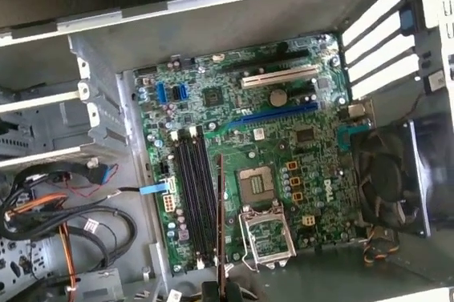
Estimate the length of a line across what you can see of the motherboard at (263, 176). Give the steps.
Real size ~ 24.6 cm
Edge pixels: (244, 49), (276, 261)
Size in the image = sqrt((276 - 244)**2 + (261 - 49)**2) = 214 px
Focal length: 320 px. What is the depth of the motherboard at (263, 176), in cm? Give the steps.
Distance from the camera = focal length * real size / size in the image = 320 * 24.6 / 214 = 36.8 cm
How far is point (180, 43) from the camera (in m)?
0.324
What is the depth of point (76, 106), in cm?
37.7
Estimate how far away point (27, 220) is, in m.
0.343
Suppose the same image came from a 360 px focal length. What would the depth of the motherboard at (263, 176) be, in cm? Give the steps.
Distance from the camera = focal length * real size / size in the image = 360 * 24.6 / 214 = 41.4 cm
